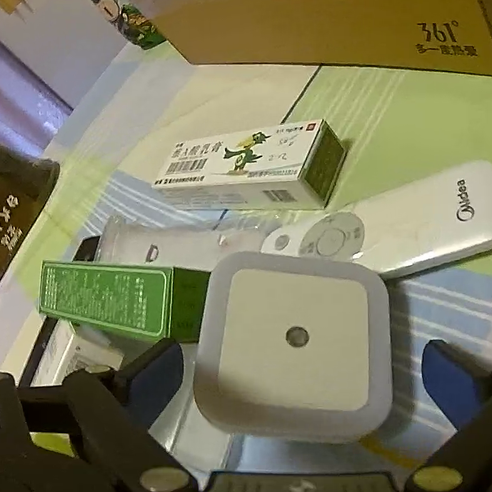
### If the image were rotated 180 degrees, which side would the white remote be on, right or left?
left

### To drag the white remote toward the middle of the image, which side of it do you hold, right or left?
left

